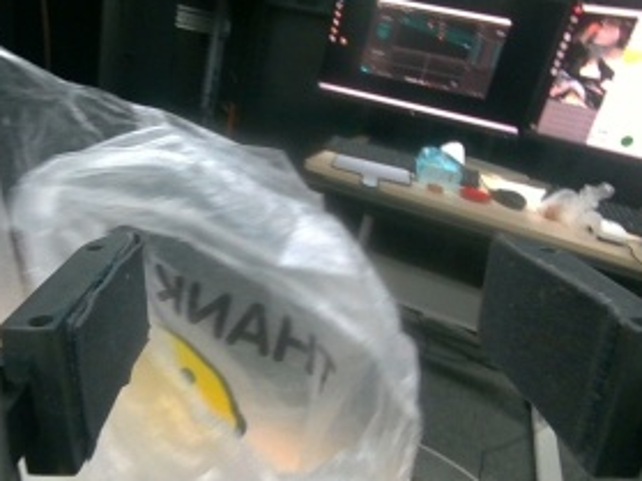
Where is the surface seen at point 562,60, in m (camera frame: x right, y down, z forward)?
(0.622, -0.466, 1.366)

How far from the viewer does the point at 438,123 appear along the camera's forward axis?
5.113ft

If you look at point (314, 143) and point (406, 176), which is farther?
point (314, 143)

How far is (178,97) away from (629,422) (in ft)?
6.539

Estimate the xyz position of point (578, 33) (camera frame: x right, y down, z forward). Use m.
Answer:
(0.647, -0.524, 1.336)

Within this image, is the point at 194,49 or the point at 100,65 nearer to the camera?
the point at 100,65

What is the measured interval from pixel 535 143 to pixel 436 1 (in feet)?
1.591

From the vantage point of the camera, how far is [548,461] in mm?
1529

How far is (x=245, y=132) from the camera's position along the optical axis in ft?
6.711

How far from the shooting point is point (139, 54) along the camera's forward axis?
142.3 centimetres

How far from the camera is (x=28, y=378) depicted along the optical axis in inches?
2.55

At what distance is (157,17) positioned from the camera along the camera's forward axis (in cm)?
143.0

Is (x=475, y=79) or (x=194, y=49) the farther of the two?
(x=194, y=49)

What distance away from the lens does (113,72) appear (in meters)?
1.359

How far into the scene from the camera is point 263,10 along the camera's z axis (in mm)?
1878

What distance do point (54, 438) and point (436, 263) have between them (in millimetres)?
1670

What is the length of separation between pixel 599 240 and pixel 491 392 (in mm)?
858
